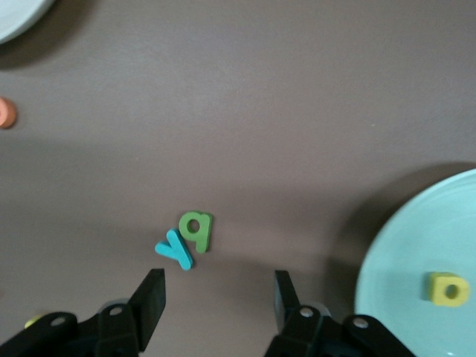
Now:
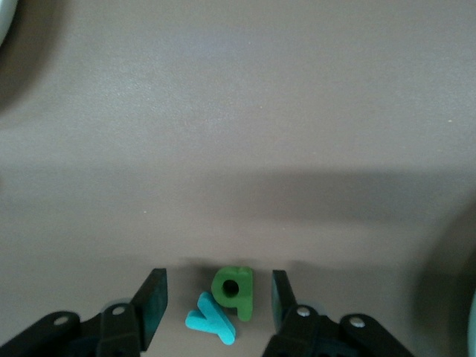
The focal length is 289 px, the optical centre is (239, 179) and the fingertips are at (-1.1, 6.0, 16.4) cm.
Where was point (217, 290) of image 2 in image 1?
[183, 226]
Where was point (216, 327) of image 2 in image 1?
[177, 255]
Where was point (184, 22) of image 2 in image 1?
[190, 17]
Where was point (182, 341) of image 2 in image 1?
[150, 261]
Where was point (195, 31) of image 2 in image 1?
[197, 26]
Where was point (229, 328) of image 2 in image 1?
[188, 257]
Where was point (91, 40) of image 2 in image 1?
[116, 18]
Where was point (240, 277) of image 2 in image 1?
[202, 218]
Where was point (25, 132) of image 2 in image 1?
[53, 81]
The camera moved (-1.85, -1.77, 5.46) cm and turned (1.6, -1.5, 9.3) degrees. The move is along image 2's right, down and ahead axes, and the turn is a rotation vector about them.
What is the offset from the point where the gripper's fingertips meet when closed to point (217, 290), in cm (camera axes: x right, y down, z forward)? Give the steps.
Match in image 1: (183, 226)
Lens distortion: small
Corrected for the turn = (183, 226) rotated by (-1.6, 1.5, -9.3) degrees = (199, 242)
Shift in y = 242 − 290 = -48 px
Pixels from centre = 242 − 179 = 63 px
Depth = (focal length × move down − pixels from centre × move ahead) ÷ shift = (289 × (-1.77) − 63 × 5.46) ÷ (-48) = (-511.53 − 343.98) ÷ (-48) = -855.51 ÷ (-48) = 17.8 cm
Right of the camera = (x − centre x) × depth ÷ focal length = (217 − 239) × 17.8 ÷ 289 = -1.4 cm
Down from the camera = (y − centre y) × depth ÷ focal length = (290 − 179) × 17.8 ÷ 289 = 6.8 cm
Offset = (right, down, depth) − fingertips = (-1.4, 6.8, 17.8) − (-1.1, 6.0, 16.4) = (-0.3, 0.8, 1.4) cm
Between the fingers? maybe
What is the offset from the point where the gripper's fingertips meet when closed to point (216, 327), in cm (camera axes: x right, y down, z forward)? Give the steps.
Match in image 1: (177, 255)
Lens distortion: small
Corrected for the turn = (177, 255) rotated by (-1.6, 1.5, -9.3) degrees = (198, 272)
Shift in y = 272 − 327 = -55 px
Pixels from centre = 272 − 179 = 93 px
Depth = (focal length × move down − pixels from centre × move ahead) ÷ shift = (289 × (-1.77) − 93 × 5.46) ÷ (-55) = (-511.53 − 507.78) ÷ (-55) = -1019.31 ÷ (-55) = 18.5 cm
Right of the camera = (x − centre x) × depth ÷ focal length = (216 − 239) × 18.5 ÷ 289 = -1.5 cm
Down from the camera = (y − centre y) × depth ÷ focal length = (327 − 179) × 18.5 ÷ 289 = 9.5 cm
Offset = (right, down, depth) − fingertips = (-1.5, 9.5, 18.5) − (-1.1, 6.0, 16.4) = (-0.4, 3.5, 2.1) cm
Between the fingers? no
